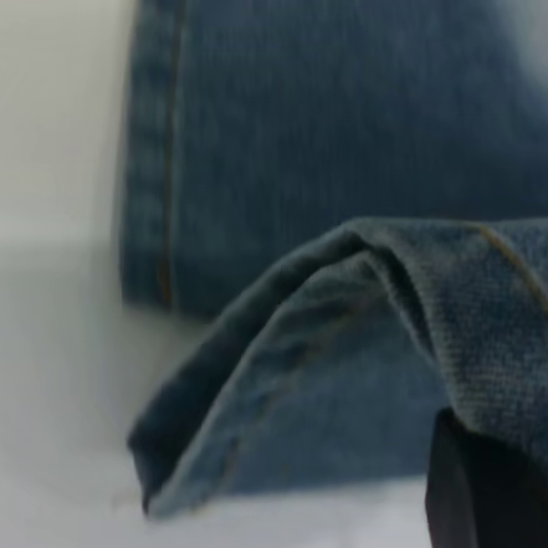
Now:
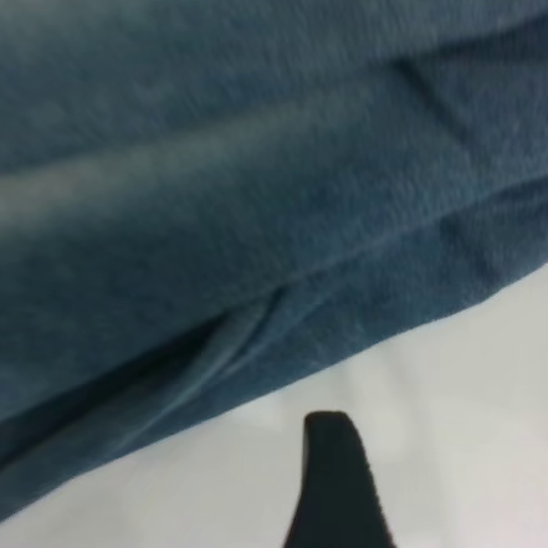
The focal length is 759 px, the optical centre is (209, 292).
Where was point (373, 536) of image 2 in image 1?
on the gripper
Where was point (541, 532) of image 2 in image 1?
out of view
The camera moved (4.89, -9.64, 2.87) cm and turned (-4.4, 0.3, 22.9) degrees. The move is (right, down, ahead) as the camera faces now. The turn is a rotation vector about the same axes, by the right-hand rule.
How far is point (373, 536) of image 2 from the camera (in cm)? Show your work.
Same point in image 1: it moves with the camera, so can't triangulate
Depth by eye ~ 9.0 cm
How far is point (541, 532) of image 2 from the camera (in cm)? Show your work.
Same point in image 1: out of view, so can't triangulate
Depth by eye ~ 22.7 cm
